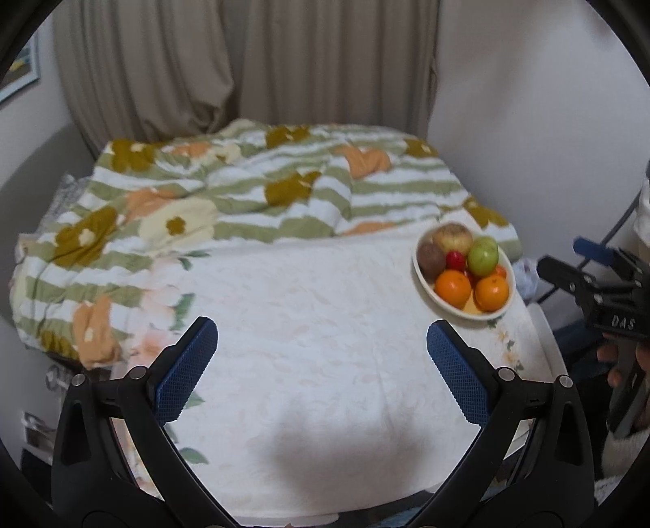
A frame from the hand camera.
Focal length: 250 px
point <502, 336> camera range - 30.8 centimeters
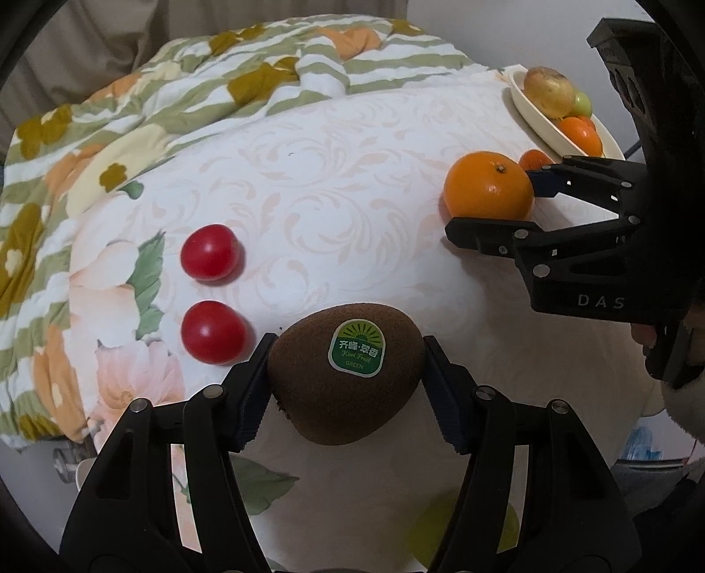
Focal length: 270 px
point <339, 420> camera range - 8.0 centimeters
